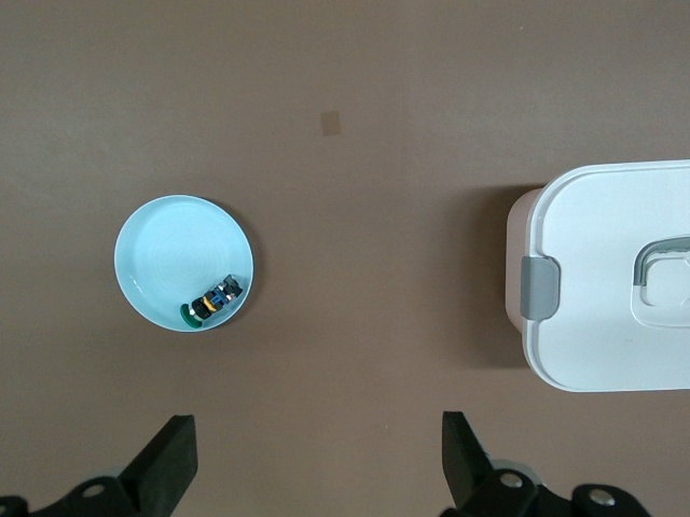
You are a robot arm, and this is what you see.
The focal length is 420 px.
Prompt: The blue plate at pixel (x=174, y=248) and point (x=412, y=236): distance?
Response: I'd say 32.4 centimeters.

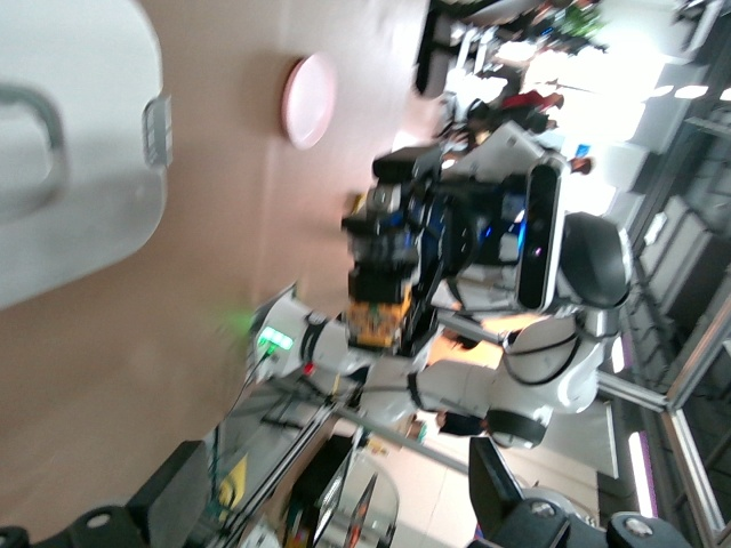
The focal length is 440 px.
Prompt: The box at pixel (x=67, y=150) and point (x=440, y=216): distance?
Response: I'd say 30.0 centimeters.

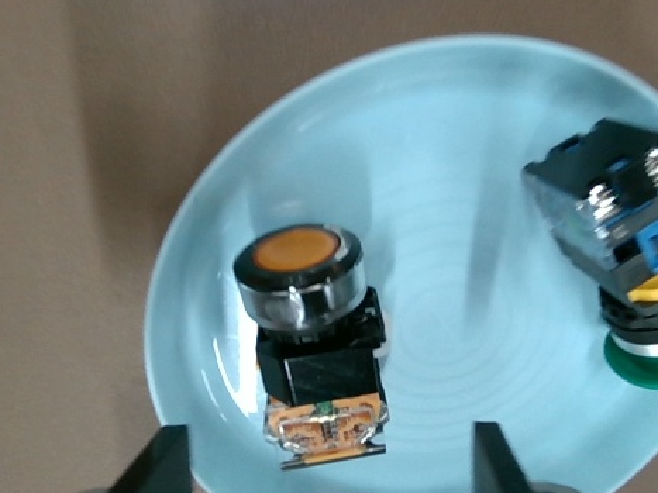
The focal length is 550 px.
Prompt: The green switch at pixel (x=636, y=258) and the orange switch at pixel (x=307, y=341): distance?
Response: I'd say 9.1 centimeters.

